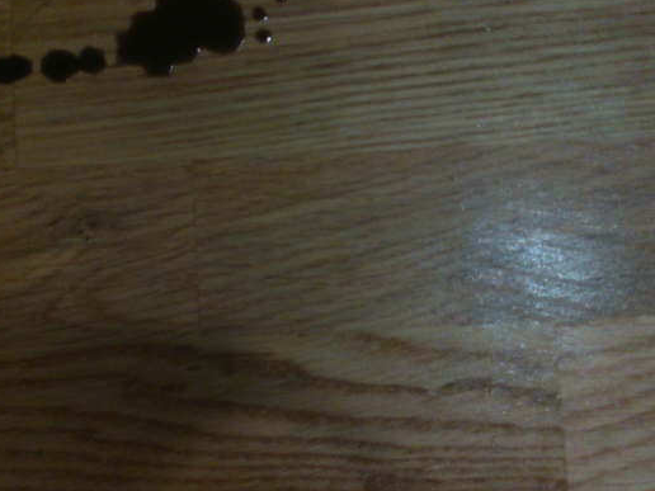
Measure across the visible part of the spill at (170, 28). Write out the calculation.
Real size ≈ 3.7 cm
Edge pixels: (117, 46), (239, 5)
Size in the image = √((239 − 117)² + (46 − 5)²) = 129 px
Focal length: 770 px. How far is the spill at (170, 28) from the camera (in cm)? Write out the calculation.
Depth = focal length × real size / size in the image = 770 × 3.7 / 129 = 22.1 cm
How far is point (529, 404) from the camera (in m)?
0.213
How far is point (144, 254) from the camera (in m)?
0.217
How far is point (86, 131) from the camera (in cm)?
22.0
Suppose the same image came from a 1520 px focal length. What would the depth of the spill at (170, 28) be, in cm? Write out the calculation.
Depth = focal length × real size / size in the image = 1520 × 3.7 / 129 = 43.6 cm
